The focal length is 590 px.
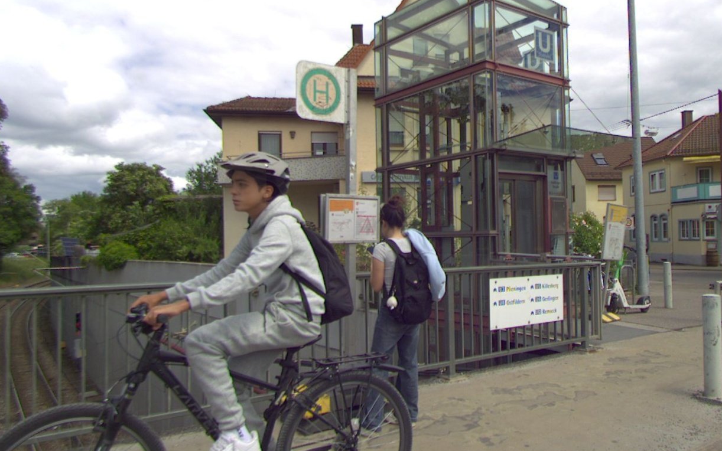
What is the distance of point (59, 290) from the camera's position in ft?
12.2

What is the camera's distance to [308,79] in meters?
4.23

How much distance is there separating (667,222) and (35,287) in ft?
137

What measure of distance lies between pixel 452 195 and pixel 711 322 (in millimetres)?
5115

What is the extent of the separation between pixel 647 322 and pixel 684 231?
32.8 m

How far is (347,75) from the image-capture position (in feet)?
14.4

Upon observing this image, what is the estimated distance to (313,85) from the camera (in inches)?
168

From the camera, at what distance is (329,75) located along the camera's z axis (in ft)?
14.2

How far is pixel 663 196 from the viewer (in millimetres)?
38222

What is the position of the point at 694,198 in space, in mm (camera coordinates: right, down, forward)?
(20931, -1624, 34750)

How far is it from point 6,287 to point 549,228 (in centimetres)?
729

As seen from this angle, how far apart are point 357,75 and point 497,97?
20.7ft

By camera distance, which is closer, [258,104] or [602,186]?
[258,104]

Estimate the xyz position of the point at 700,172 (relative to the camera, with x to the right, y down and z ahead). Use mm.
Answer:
(22218, -3354, 36151)

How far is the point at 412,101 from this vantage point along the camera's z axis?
36.3 feet

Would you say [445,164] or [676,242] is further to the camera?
[676,242]

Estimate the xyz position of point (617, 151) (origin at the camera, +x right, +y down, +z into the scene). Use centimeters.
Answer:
(2415, -667, 5266)

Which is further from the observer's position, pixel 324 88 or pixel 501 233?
pixel 501 233

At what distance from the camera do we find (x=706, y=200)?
33794mm

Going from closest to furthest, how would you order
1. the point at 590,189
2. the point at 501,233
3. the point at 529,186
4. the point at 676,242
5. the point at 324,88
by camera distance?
1. the point at 324,88
2. the point at 529,186
3. the point at 501,233
4. the point at 676,242
5. the point at 590,189

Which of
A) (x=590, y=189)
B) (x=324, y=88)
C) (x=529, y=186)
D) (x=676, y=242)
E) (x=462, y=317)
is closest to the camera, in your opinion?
(x=324, y=88)

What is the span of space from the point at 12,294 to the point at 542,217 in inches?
287

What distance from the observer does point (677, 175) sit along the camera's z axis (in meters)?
36.9
